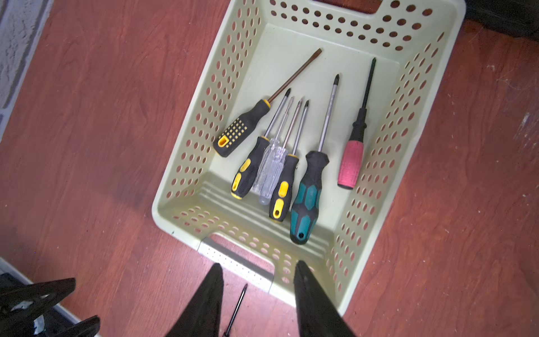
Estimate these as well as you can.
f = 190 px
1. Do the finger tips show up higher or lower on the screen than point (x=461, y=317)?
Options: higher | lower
higher
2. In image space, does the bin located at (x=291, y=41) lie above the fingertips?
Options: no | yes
yes
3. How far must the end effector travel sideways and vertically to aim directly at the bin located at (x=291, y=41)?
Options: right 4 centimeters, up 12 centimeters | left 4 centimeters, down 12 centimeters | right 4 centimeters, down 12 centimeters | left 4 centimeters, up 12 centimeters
right 4 centimeters, up 12 centimeters
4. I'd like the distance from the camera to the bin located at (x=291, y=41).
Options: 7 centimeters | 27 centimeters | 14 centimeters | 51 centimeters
27 centimeters
